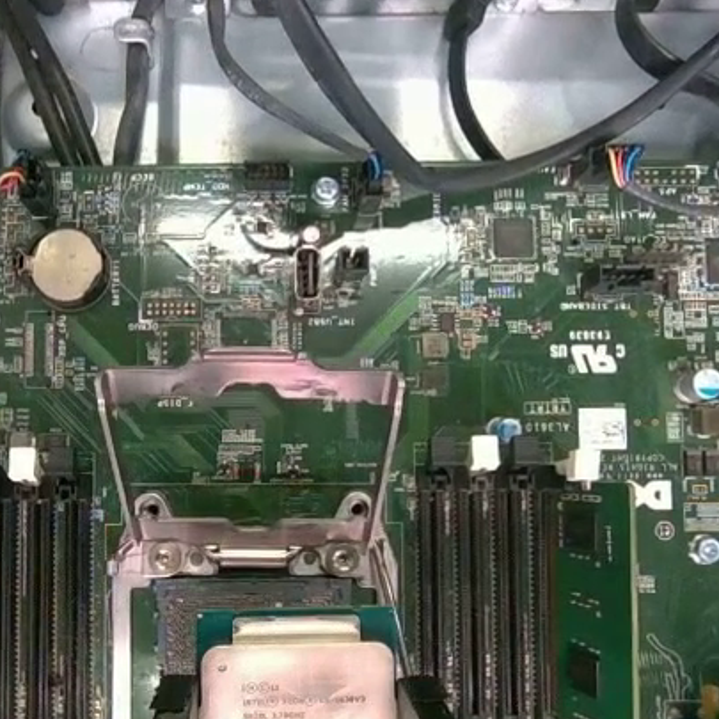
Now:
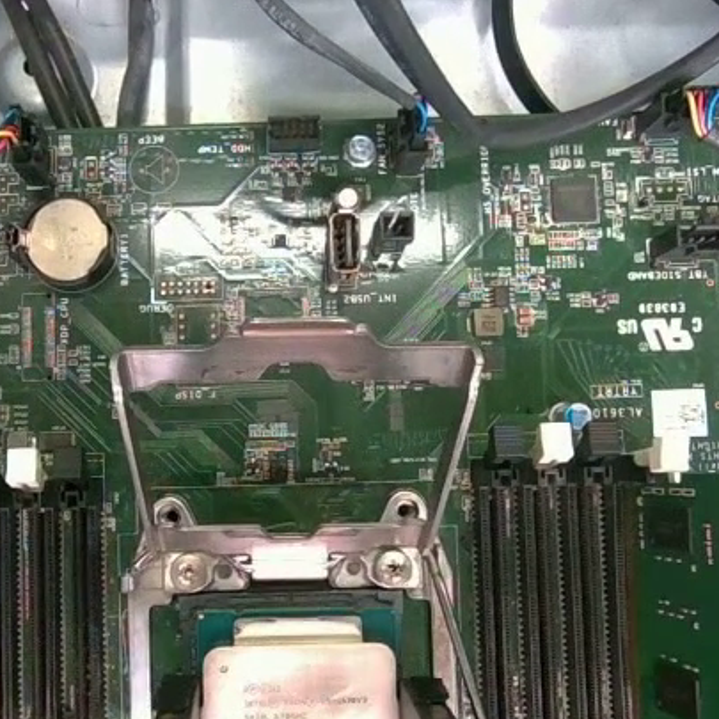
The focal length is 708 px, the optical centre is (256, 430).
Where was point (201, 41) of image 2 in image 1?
[190, 87]
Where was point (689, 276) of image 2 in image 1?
[615, 307]
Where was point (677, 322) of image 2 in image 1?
[603, 348]
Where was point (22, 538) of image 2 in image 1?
[21, 526]
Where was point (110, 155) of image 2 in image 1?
[106, 190]
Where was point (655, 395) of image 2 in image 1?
[581, 412]
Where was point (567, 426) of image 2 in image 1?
[495, 439]
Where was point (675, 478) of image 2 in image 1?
[587, 486]
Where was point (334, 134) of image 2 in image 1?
[304, 175]
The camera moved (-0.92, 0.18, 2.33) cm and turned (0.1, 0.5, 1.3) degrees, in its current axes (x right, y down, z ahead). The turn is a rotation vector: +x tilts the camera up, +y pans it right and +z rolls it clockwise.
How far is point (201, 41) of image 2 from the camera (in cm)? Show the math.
Match in image 1: (190, 87)
Lens distortion: small
Without the rotation = (190, 87) rotated by (-0.1, -0.5, -1.3) degrees = (176, 90)
Shift in y = 90 - 41 = 49 px
Pixels from centre = 90 - 430 = -340 px
Depth = (focal length * move down - pixels from centre * move ahead) / shift = (708 * 0.18 - (-340) * 2.33) / 49 = (127.44 - (-792.2)) / 49 = 919.64 / 49 = 18.8 cm
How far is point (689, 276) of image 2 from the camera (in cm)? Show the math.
Match in image 1: (615, 307)
Lens distortion: small
Without the rotation = (615, 307) rotated by (-0.1, -0.5, -1.3) degrees = (604, 301)
Shift in x = 604 - 689 = -85 px
Pixels from centre = 604 - 256 = 348 px
Depth = (focal length * move right - pixels from centre * move ahead) / shift = (708 * (-0.92) - 348 * 2.33) / (-85) = (-651.36 - 810.84) / (-85) = -1462.2 / (-85) = 17.2 cm
